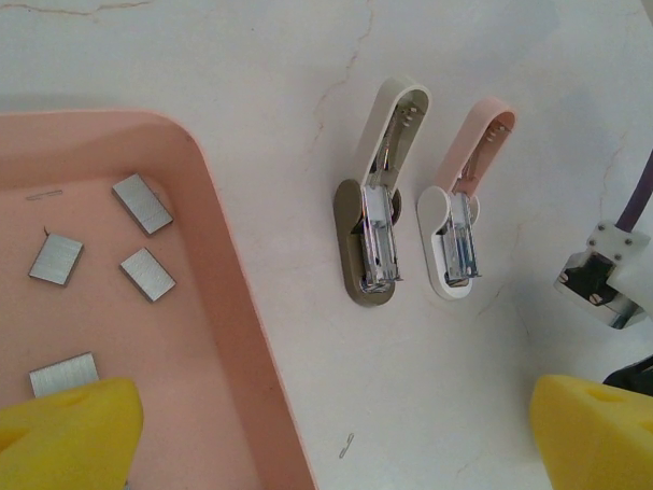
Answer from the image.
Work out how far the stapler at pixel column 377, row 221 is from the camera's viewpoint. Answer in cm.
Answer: ~21.8 centimeters
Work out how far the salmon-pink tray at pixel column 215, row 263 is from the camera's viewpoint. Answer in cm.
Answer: ~16.6 centimeters
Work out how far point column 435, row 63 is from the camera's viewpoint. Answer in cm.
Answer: ~31.0 centimeters
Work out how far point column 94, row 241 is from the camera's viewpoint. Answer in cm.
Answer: ~17.2 centimeters
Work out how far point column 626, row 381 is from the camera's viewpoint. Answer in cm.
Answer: ~20.0 centimeters
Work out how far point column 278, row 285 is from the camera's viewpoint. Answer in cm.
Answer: ~20.5 centimeters
